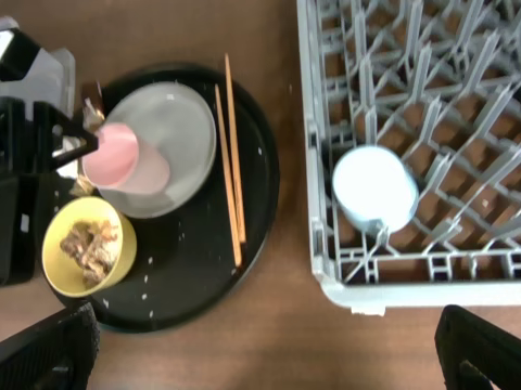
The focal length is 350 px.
what depth is the pink cup at
Answer in cm. A rough figure will do. Just the number.

39

Is the yellow bowl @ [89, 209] still farther away than 40 cm along the line the tool tip is pointing? Reply YES or NO.

NO.

Where is the yellow bowl left-right relative to the gripper fingers, and how far in cm? A rough figure will do. Just the number. Count right as positive.

-23

Left or right of the gripper: the pink cup?

left

